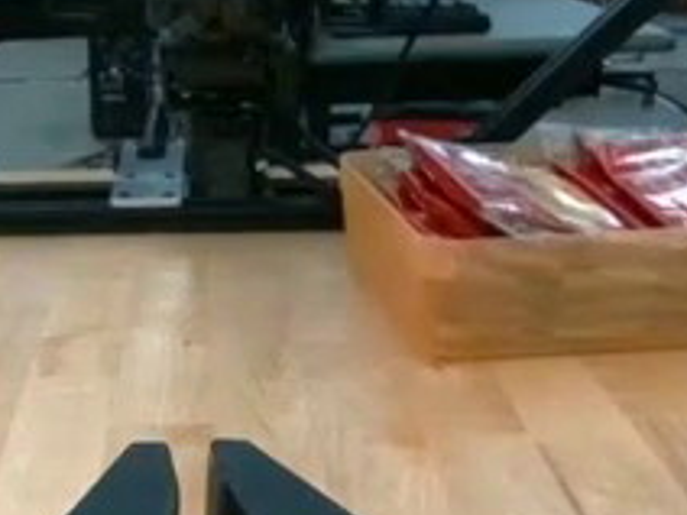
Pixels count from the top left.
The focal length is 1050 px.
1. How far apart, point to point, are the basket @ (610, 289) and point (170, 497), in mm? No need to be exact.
501
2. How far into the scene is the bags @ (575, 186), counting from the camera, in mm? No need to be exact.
654
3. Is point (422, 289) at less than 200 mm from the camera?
no
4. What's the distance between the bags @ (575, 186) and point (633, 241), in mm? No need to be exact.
97
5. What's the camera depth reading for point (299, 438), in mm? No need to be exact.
482
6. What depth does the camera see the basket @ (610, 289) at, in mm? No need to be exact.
570
